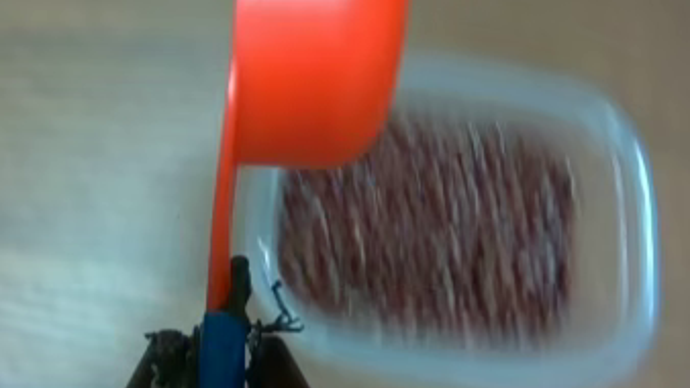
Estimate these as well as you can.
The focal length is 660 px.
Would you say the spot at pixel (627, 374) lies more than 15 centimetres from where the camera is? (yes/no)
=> yes
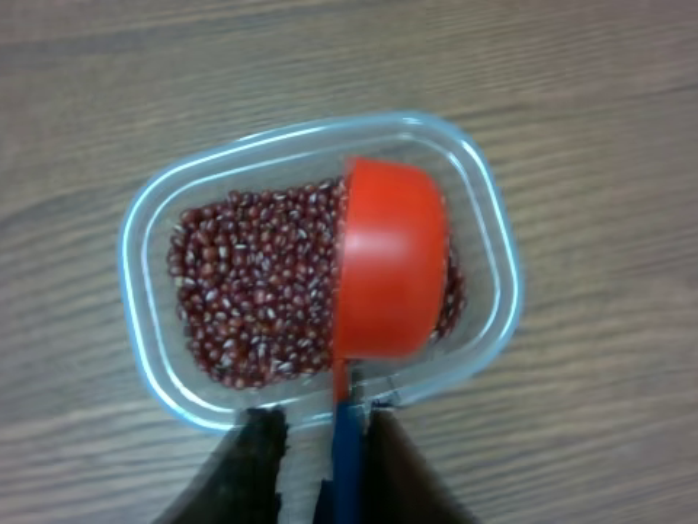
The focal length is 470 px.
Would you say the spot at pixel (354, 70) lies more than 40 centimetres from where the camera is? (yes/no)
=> no
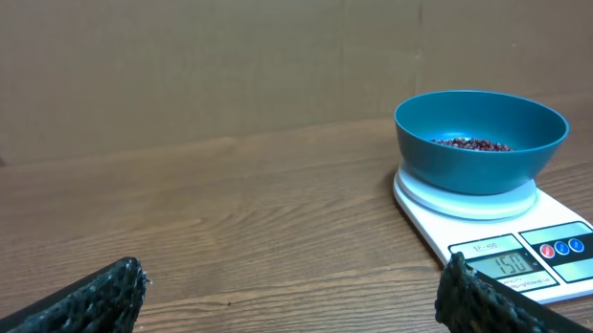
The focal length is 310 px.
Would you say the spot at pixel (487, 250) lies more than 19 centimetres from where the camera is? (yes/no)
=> yes
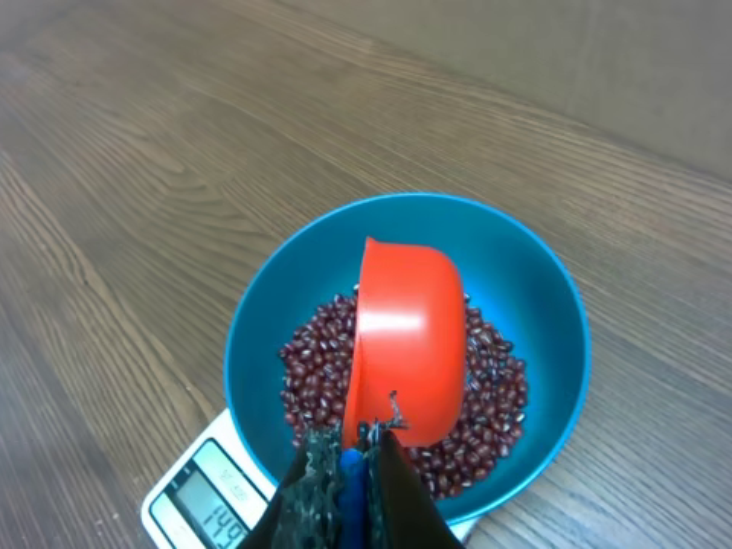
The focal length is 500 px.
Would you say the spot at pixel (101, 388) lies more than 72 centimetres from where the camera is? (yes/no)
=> no
